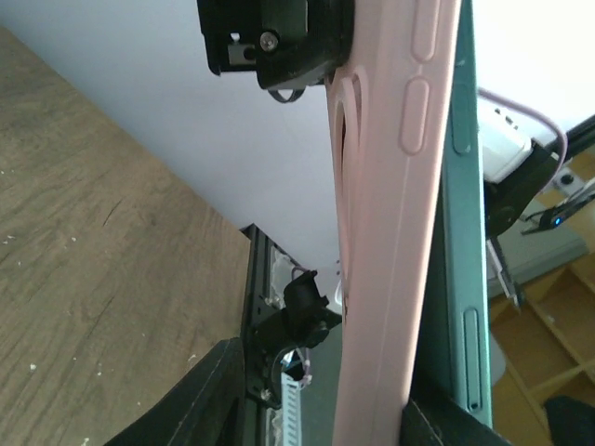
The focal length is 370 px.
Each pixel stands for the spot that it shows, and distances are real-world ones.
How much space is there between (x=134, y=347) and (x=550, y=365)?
3.78 metres

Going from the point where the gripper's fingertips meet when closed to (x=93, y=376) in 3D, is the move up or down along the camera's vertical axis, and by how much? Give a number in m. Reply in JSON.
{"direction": "down", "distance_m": 0.109}

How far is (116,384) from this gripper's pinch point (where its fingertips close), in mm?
342

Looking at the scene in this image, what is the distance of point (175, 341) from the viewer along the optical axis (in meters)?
0.45

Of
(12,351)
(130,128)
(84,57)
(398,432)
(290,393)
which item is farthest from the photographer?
(130,128)

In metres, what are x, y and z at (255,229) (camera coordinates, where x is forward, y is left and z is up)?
(0.814, 0.103, -0.008)

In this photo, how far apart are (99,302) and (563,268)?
4203 millimetres

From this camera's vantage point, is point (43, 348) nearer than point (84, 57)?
Yes

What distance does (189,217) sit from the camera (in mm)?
635

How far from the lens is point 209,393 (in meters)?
0.07

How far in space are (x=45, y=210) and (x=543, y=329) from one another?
4.02 metres

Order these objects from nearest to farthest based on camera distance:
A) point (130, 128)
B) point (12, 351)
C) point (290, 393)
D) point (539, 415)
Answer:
point (12, 351), point (290, 393), point (130, 128), point (539, 415)

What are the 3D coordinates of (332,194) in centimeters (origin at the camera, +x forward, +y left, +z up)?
(80.6, -6.9, 7.0)

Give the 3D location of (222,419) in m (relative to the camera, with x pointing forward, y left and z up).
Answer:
(0.077, 0.017, -0.041)

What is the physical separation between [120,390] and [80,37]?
1.899ft

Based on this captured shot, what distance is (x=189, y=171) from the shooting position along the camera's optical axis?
2.449ft

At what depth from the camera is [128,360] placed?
38.1 cm

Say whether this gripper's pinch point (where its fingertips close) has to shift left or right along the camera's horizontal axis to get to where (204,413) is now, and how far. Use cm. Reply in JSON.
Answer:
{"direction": "left", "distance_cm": 1.7}

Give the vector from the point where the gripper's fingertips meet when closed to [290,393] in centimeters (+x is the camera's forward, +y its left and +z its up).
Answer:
(46.9, 1.7, -22.6)

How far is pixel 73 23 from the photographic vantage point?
23.58 inches

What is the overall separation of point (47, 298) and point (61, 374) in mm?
77

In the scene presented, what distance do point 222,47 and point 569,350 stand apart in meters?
3.92

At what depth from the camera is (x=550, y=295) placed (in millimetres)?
3502

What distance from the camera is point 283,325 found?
1.756 ft

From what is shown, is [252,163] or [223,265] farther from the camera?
[252,163]

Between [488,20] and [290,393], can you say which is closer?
[290,393]

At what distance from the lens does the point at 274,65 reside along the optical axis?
137 mm
